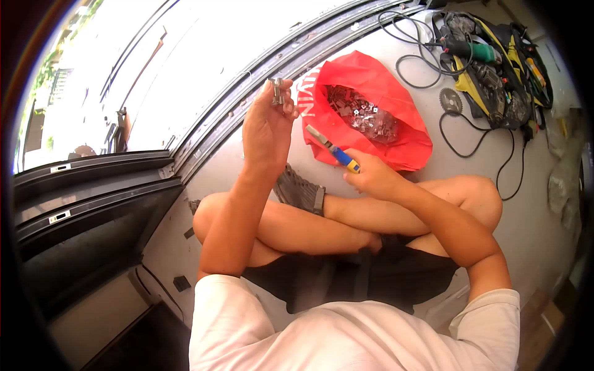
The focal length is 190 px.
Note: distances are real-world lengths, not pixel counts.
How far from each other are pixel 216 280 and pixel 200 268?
4.5 centimetres

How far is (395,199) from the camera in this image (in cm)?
28.9

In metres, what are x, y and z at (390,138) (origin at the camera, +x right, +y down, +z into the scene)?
(0.239, -0.146, 0.477)

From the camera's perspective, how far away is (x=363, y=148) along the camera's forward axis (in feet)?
1.259

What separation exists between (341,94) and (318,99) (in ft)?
0.394

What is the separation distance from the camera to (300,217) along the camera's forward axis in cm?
42.9

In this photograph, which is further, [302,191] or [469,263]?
[302,191]

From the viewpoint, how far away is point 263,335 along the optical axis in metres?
0.226

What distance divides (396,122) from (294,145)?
11.89 inches

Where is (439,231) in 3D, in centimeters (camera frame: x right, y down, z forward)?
(23.5, 7.1, 26.2)

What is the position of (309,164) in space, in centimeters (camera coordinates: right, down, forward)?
(1.8, -7.6, 55.7)

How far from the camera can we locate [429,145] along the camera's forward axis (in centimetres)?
41.6

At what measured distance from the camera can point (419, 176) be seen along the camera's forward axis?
0.488 m

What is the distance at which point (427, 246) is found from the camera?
35.1cm

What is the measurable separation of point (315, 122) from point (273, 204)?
0.223 m

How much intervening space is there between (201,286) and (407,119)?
579mm

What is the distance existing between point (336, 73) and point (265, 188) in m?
0.320

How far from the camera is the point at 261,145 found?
24.5 cm

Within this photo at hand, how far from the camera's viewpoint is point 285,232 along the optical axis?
1.284ft
